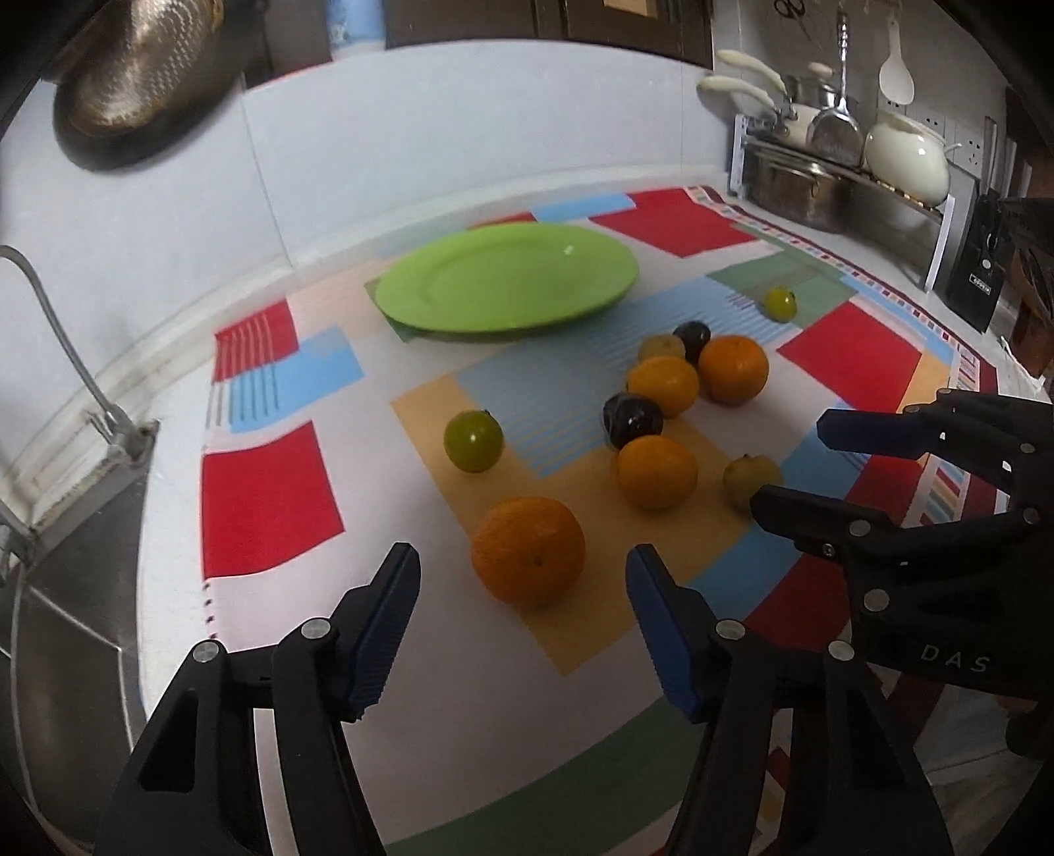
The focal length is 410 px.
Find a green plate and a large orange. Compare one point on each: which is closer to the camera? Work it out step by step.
Green plate: at (508, 277), depth ~ 32.6 cm
Large orange: at (527, 550), depth ~ 12.7 cm
Comparison: 12.7 < 32.6
Closer to the camera: large orange
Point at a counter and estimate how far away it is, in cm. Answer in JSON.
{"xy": [462, 692], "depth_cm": 12.6}
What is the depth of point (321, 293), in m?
0.344
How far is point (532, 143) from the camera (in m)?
0.384
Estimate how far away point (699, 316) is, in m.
0.275
